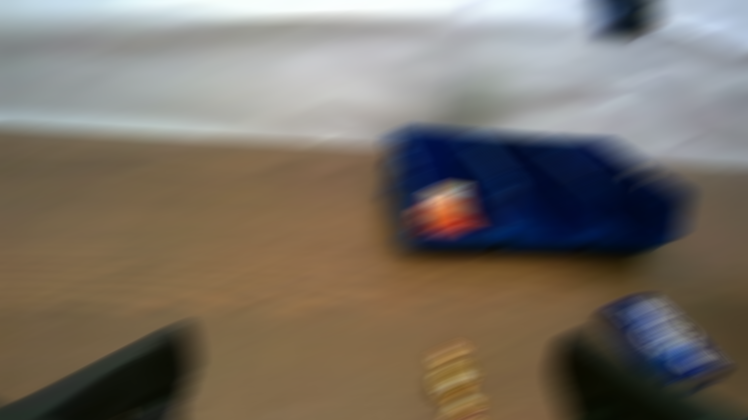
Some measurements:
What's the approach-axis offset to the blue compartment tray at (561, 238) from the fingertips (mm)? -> It's 280 millimetres.
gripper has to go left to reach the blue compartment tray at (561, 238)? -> No
